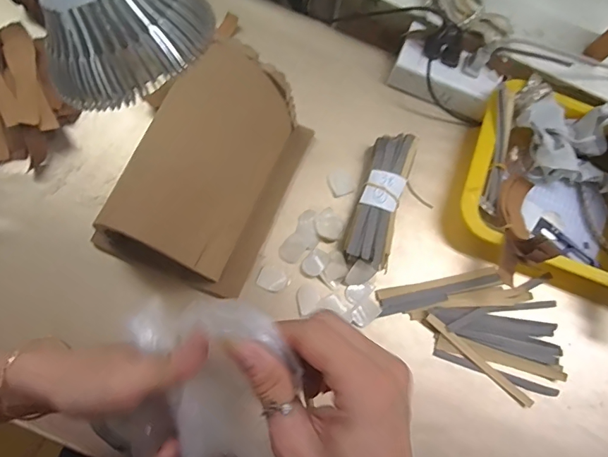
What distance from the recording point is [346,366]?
0.656ft

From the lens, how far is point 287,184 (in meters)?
0.472

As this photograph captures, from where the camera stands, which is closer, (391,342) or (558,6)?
(391,342)

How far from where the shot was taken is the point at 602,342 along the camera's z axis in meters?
0.455

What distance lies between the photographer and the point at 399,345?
441 millimetres

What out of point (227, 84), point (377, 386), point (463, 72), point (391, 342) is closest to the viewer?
point (377, 386)

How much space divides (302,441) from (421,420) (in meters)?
0.262

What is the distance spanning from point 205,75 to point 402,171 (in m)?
0.218

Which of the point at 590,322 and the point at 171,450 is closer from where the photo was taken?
the point at 171,450

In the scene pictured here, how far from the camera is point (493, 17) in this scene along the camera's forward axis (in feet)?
1.613

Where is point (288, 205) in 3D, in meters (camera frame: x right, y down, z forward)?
(-0.017, -0.025, 0.469)

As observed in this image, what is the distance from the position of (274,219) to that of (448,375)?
0.241 metres

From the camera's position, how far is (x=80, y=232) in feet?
1.455

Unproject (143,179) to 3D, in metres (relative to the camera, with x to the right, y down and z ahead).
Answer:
(-0.141, -0.043, 0.385)

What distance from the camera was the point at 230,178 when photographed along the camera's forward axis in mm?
408

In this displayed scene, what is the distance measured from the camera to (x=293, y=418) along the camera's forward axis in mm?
206

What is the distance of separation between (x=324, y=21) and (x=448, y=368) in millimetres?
431

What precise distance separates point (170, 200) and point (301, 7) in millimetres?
314

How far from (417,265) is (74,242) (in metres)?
0.358

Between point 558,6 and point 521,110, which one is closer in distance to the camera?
point 521,110

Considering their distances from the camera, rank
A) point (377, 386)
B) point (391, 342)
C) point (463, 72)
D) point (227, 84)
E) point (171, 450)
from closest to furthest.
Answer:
point (377, 386) → point (171, 450) → point (227, 84) → point (391, 342) → point (463, 72)

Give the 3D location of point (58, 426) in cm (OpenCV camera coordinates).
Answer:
(-22.4, 18.2, 39.8)

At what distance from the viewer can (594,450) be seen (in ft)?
1.380
